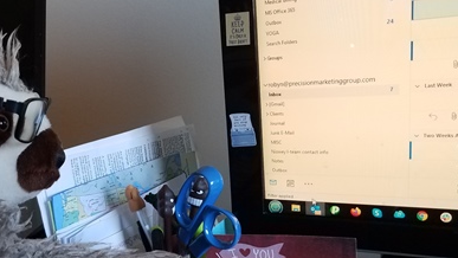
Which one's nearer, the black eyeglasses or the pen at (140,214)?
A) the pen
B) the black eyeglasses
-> B
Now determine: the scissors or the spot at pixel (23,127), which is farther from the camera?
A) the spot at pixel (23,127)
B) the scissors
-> B
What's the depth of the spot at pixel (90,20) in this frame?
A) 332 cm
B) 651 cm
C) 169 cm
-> C
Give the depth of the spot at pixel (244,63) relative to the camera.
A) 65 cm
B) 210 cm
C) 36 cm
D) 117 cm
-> D
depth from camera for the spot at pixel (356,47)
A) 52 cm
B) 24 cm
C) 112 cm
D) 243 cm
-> C
